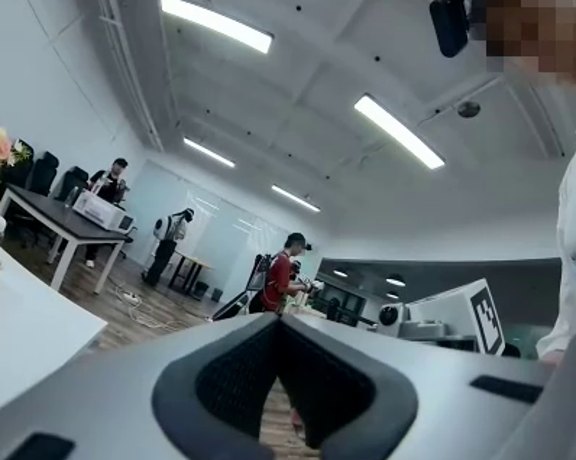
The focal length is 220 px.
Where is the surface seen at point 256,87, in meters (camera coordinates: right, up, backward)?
(-0.495, 2.336, -3.129)

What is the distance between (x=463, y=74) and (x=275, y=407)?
3.916 m

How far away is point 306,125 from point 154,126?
303.8cm

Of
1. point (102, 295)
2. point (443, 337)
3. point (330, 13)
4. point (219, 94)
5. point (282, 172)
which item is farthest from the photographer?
point (282, 172)

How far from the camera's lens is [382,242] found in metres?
4.401

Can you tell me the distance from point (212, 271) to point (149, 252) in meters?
1.429

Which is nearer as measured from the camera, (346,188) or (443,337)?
(443,337)

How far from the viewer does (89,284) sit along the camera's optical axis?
2005mm

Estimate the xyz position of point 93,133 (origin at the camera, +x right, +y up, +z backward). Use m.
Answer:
(-3.267, 1.564, -2.681)

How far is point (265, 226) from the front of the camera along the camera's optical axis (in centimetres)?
535.5

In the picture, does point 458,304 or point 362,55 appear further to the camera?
point 362,55

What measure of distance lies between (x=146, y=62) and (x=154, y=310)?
3839 mm

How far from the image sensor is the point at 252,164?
17.913 feet

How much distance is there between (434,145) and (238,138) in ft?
13.008

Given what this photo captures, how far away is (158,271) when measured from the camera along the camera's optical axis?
354.7 cm

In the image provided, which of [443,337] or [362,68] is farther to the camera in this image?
[362,68]

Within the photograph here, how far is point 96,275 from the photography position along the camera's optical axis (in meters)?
2.320

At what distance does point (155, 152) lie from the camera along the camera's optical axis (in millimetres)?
4565

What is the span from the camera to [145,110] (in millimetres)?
3127

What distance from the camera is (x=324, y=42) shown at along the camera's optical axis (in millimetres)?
2048

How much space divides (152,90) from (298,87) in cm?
272.7

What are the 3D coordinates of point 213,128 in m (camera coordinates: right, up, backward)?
(-1.723, 2.359, -4.570)

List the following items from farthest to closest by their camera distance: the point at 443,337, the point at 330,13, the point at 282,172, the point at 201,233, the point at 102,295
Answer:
the point at 282,172 → the point at 201,233 → the point at 102,295 → the point at 330,13 → the point at 443,337
